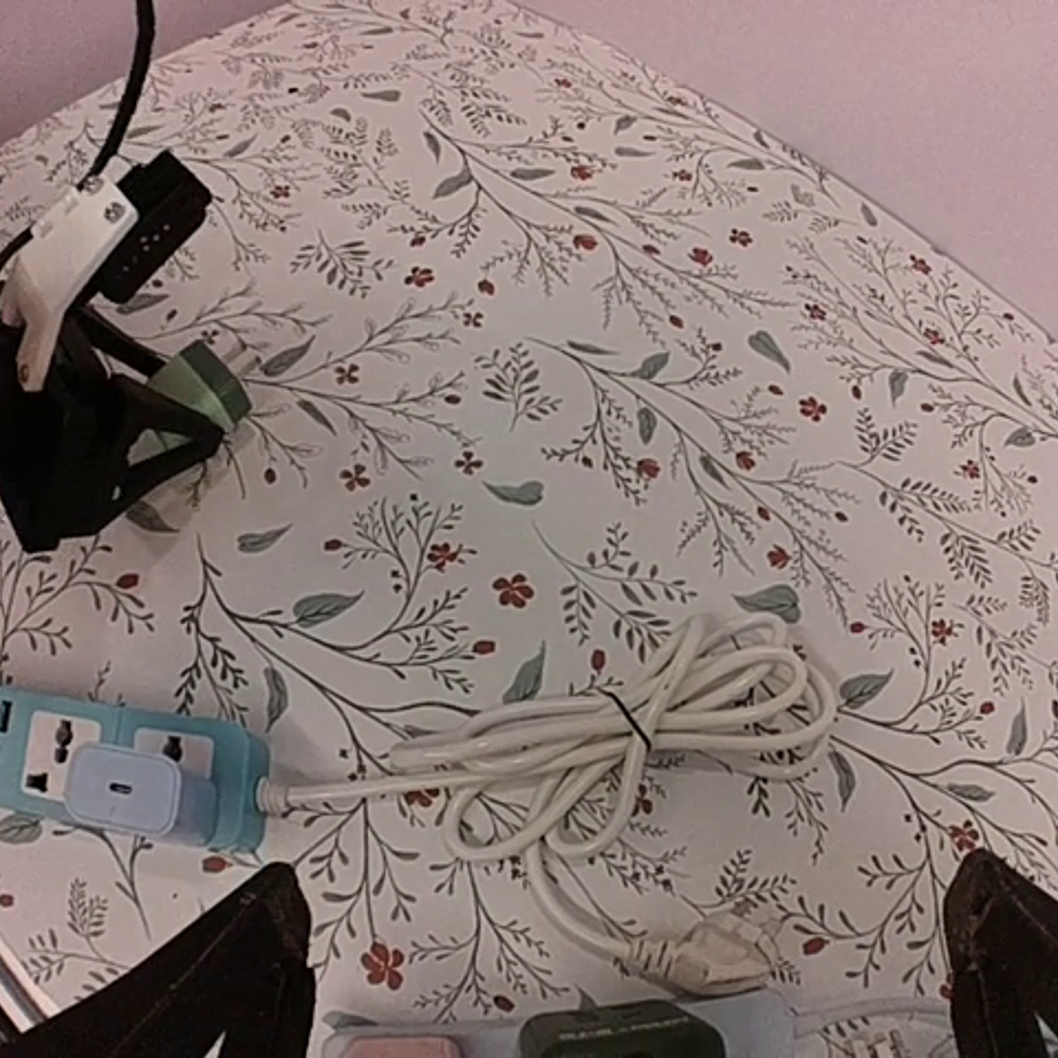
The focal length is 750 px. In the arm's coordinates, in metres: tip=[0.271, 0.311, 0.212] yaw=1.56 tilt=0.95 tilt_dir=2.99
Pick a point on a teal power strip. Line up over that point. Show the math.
Teal power strip: at (1, 748)
Where the gripper would land: (529, 905)
Offset right in the picture ≈ -0.218 m
Offset up in the picture ≈ 0.034 m
Picture right, in the arm's axes = (cos(yaw), sin(yaw)) = (cos(1.56), sin(1.56)) = (0.011, 1.000)
Picture up, in the arm's axes = (-sin(yaw), cos(yaw)) = (-1.000, 0.011)
Move = offset right × picture right + offset up × picture up = -0.218 × (0.011, 1.000) + 0.034 × (-1.000, 0.011) = (-0.036, -0.218) m
Goal = tip + move = (0.271, 0.311) + (-0.036, -0.218) = (0.235, 0.093) m
Length of the move = √((-0.036)² + (-0.218)²) = 0.221 m
Already lined up (within 0.02 m)? 0.221 ≥ 0.02, so no
